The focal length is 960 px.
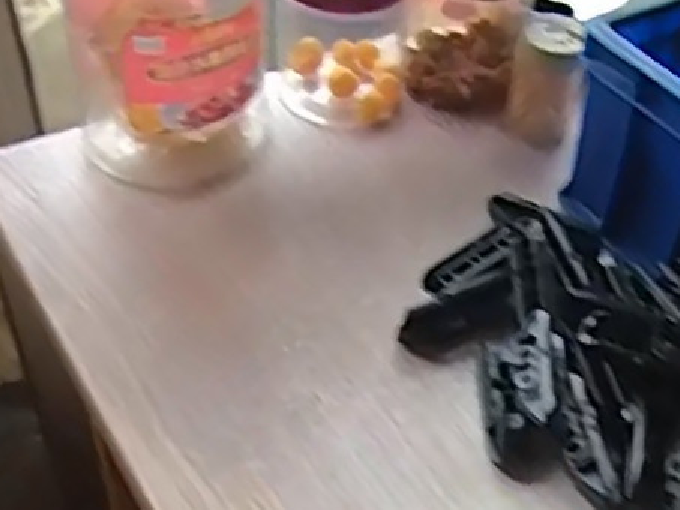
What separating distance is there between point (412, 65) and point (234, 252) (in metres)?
0.201

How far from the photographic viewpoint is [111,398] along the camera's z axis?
0.466 m

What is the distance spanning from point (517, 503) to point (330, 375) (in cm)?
11.8

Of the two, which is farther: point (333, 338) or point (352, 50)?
point (352, 50)

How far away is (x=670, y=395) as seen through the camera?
1.481 ft

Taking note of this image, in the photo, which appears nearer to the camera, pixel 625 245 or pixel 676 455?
pixel 676 455

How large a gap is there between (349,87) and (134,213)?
175mm

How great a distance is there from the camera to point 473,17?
69.5 centimetres

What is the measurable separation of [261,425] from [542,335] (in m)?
0.146

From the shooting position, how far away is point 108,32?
0.574m

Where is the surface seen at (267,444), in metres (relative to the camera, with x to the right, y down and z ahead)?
(-0.034, 0.091, 0.462)

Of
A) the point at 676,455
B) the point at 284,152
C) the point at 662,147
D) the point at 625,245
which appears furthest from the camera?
the point at 284,152

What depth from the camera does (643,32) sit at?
1.697 ft

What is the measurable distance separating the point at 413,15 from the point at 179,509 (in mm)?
390

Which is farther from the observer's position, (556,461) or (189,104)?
(189,104)

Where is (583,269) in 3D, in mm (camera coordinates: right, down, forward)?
(128, 7, 496)

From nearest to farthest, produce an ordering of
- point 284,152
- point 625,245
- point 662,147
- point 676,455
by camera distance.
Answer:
point 676,455 < point 662,147 < point 625,245 < point 284,152

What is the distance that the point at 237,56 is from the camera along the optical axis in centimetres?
55.3

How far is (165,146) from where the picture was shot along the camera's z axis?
577mm

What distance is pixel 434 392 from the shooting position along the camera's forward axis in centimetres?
48.2

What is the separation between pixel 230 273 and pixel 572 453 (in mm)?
217

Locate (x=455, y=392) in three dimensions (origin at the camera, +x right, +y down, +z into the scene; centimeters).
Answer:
(5.9, 7.0, 48.2)

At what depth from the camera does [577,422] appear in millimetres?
442
